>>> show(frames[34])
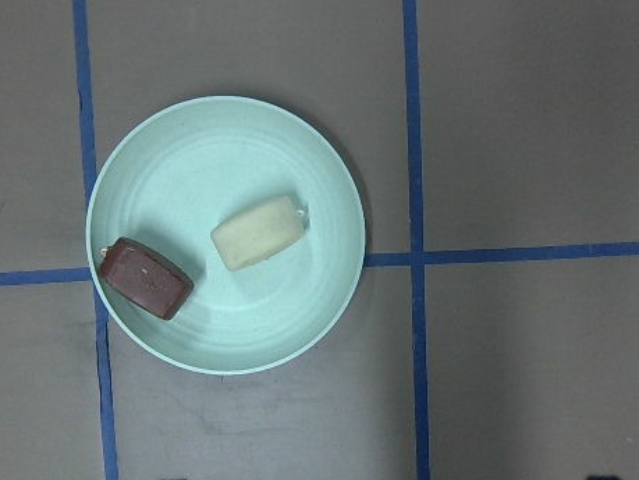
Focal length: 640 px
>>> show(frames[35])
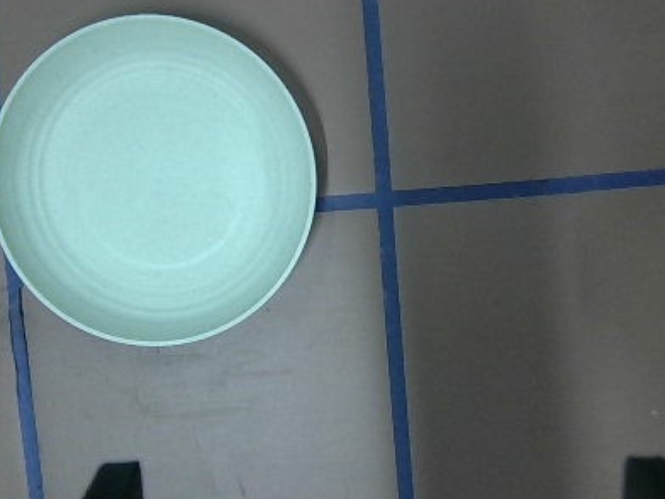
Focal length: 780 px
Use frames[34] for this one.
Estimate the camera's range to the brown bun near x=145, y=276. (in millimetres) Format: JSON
{"estimate_mm": 448}
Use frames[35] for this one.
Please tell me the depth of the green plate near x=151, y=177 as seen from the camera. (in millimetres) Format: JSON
{"estimate_mm": 492}
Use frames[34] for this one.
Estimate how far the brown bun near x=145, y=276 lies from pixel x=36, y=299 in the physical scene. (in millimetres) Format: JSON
{"estimate_mm": 109}
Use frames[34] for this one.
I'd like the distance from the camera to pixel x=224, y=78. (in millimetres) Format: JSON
{"estimate_mm": 485}
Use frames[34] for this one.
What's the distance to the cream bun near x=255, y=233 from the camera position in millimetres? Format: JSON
{"estimate_mm": 449}
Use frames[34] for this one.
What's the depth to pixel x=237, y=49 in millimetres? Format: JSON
{"estimate_mm": 483}
